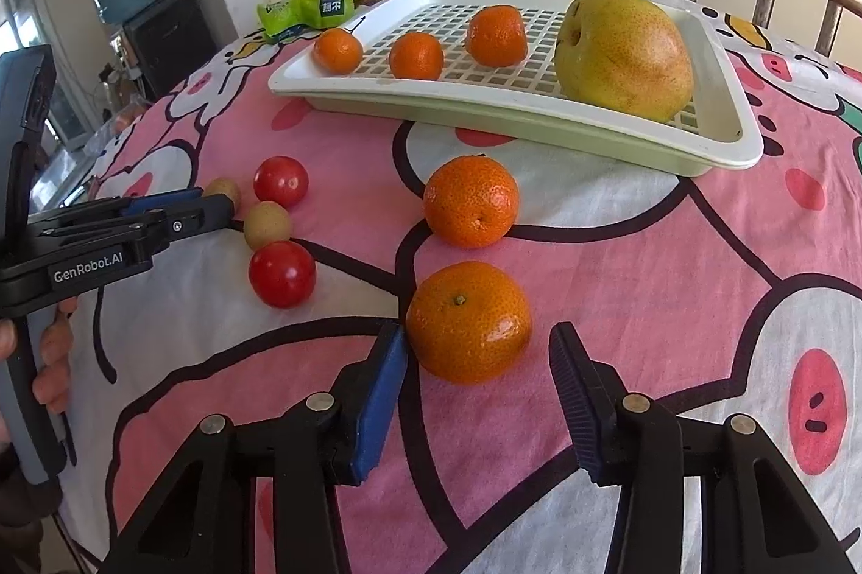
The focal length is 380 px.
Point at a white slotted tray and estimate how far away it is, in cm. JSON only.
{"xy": [519, 101], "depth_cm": 16.6}
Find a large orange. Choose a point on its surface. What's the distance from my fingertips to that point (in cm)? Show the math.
Where the fingertips would meet: at (477, 337), depth ≈ 12.9 cm
Large orange: at (469, 318), depth ≈ 10.9 cm
Forward = object depth − fingertip depth = 10.9 − 12.9 = -2.0 cm
Right of the fingertips ≈ -0.3 cm
Down from the fingertips ≈ -1.2 cm
Distance = √(forward² + right² + down²) = √((-2.0)² + (-0.3)² + (-1.2)²) = 2.4 cm
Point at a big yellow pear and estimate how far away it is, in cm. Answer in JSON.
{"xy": [621, 55], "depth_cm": 14.5}
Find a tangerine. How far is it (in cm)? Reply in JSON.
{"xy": [496, 41], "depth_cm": 21.8}
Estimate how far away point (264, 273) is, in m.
0.135
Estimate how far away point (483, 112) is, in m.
0.174
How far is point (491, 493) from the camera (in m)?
0.101
